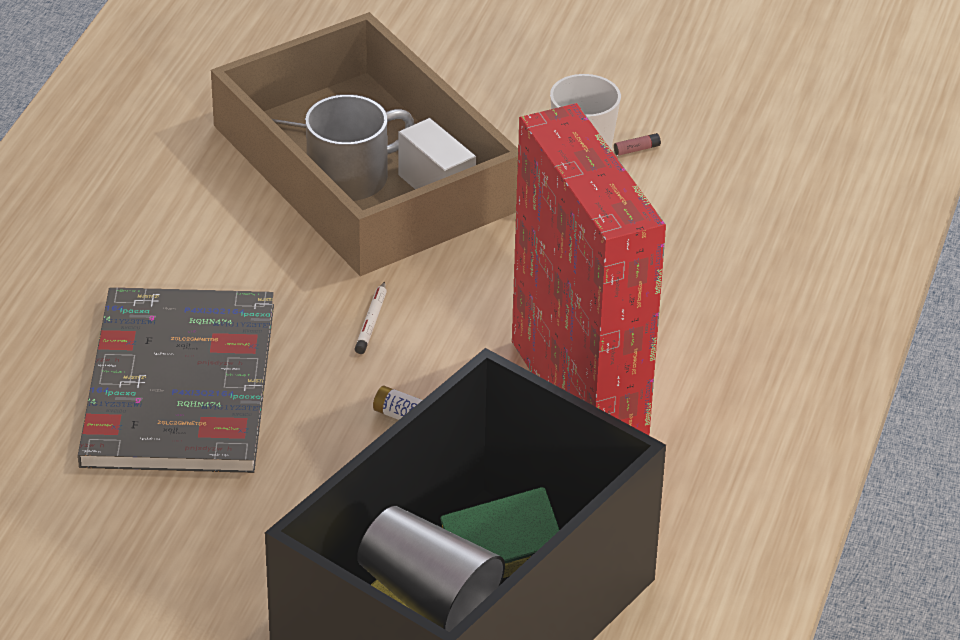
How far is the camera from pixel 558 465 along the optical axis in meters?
2.556

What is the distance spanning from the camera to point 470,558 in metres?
2.365

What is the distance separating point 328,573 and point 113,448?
400 millimetres

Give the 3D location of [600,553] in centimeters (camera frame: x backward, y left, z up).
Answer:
(-244.4, -10.4, -20.2)

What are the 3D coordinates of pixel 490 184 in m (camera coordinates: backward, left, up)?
(-2.916, -0.011, 0.140)

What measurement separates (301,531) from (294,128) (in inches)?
30.25

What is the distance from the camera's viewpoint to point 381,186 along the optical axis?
2.983m

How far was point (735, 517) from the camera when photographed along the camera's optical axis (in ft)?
8.634

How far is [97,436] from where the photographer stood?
267.4cm

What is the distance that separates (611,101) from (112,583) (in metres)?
0.773

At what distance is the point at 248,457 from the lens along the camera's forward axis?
2656mm

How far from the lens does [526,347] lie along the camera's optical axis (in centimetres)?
277.1

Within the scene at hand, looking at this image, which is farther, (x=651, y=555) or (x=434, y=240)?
(x=434, y=240)

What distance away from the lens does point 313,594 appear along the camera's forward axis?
237.2cm

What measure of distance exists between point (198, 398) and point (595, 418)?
1.435ft

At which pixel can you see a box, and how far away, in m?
(585, 267), 2.558 m

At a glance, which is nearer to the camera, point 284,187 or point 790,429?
point 790,429

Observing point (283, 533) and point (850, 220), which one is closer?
point (283, 533)

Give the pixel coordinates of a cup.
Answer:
[429,566]
